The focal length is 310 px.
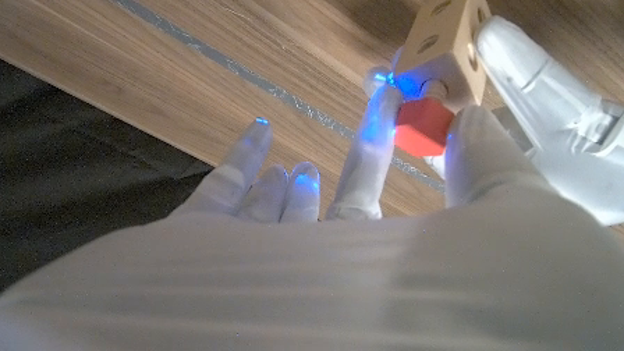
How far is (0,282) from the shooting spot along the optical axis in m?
0.42

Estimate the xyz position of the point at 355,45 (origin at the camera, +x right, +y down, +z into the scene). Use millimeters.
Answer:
(44, -120, 322)

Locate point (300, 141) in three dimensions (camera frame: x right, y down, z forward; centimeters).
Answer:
(-1.7, -4.5, 46.3)

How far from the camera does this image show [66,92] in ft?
1.72

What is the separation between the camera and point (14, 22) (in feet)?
1.39

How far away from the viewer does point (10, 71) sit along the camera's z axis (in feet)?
1.65

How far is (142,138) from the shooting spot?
1.817 feet

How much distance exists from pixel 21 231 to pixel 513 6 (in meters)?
0.65

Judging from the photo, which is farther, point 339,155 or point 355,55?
point 339,155

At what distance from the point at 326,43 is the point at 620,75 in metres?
0.26

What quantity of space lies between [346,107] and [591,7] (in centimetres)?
22.8

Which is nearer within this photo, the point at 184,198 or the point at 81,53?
the point at 81,53

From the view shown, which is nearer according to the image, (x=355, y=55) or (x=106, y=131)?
(x=355, y=55)

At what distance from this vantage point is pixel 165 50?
0.40 m

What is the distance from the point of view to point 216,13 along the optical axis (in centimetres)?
33.5

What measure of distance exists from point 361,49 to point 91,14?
0.32m

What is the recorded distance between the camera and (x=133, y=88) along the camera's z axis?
0.47 meters
